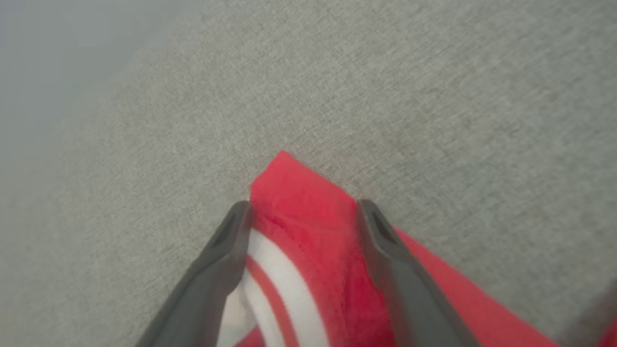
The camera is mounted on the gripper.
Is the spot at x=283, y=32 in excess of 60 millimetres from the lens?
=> Yes
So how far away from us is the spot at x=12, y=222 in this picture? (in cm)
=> 13.8 centimetres
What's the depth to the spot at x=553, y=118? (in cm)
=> 8.7 centimetres
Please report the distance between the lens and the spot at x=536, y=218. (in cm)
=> 8.1 centimetres
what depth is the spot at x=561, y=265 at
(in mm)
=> 77 millimetres
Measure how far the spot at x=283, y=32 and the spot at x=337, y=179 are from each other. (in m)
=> 0.071 metres
